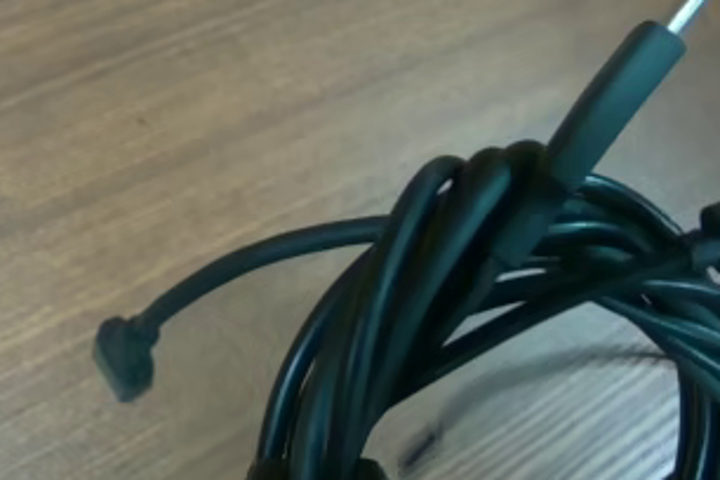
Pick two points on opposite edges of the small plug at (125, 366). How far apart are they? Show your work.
True size ≈ 3.3 cm
Endpoints: (125, 318), (125, 401)
Size in pixels = 401 - 318 = 83 px
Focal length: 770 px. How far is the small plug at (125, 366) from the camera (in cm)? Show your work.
Depth = focal length · true size / size in pixels = 770 · 3.3 / 83 = 30.6 cm
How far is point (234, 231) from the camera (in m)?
0.349
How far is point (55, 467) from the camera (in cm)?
30.0
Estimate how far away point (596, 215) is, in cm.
11.4
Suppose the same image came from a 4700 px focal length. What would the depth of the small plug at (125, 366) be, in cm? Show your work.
Depth = focal length · true size / size in pixels = 4700 · 3.3 / 83 = 186.9 cm
